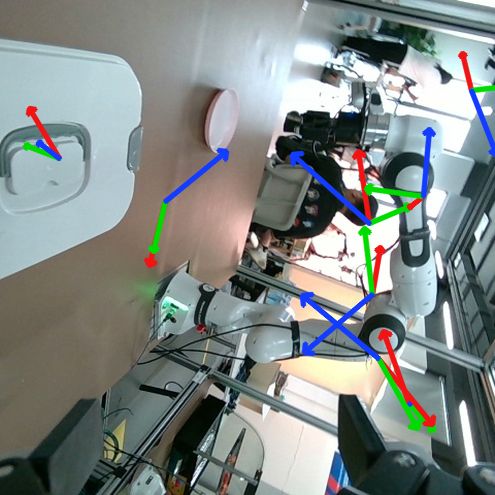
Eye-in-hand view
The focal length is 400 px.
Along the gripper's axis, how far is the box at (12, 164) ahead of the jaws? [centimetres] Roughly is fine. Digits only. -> 24
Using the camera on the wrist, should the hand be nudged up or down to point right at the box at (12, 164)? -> up
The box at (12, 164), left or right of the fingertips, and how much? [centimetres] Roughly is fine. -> 22 left
